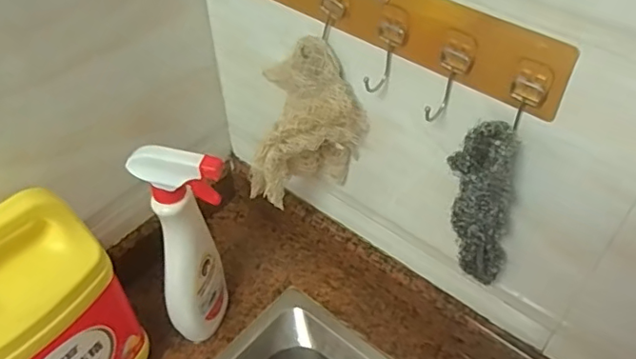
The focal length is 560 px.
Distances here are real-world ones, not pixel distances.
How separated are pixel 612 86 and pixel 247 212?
52.5cm

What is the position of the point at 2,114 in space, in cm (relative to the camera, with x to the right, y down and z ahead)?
(-28.3, -5.8, 49.9)

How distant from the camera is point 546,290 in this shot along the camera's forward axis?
1.805 feet

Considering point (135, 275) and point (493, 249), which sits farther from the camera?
point (135, 275)

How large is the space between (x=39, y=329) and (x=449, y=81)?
0.39 m

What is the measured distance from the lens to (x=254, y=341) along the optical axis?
0.66m

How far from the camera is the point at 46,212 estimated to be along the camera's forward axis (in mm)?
458

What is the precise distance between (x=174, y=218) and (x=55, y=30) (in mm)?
202

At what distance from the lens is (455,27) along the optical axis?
0.42 meters

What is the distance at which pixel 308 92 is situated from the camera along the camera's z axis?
1.743 ft

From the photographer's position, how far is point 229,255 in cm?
74.7

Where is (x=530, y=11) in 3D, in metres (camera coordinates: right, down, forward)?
(0.145, -0.114, 0.382)

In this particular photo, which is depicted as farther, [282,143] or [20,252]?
[282,143]

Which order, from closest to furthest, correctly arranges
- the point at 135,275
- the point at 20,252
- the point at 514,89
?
the point at 514,89
the point at 20,252
the point at 135,275

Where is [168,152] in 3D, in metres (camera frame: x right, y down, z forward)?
(-0.130, -0.023, 0.488)

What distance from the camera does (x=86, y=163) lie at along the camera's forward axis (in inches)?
23.80

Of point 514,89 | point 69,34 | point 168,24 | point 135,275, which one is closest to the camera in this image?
point 514,89

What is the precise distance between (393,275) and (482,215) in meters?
0.21

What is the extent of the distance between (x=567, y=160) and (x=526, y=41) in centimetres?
10.4

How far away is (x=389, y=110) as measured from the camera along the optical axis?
521mm

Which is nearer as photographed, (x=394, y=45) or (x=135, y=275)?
(x=394, y=45)

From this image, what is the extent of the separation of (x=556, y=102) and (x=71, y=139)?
45.8cm

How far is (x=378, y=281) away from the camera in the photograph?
691 millimetres
